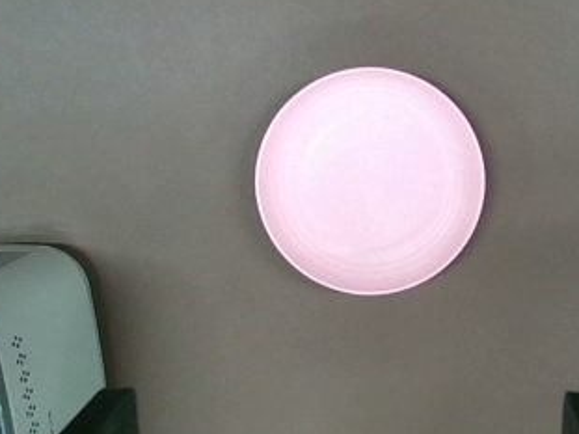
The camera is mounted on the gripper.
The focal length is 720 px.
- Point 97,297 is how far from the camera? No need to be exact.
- 28 inches.
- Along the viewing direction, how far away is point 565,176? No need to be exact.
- 25 inches.
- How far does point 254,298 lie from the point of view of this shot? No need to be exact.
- 27 inches.
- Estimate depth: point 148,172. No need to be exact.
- 27 inches.
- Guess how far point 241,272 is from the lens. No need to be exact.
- 27 inches.
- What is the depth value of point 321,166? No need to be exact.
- 26 inches.
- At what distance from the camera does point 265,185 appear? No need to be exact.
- 25 inches.
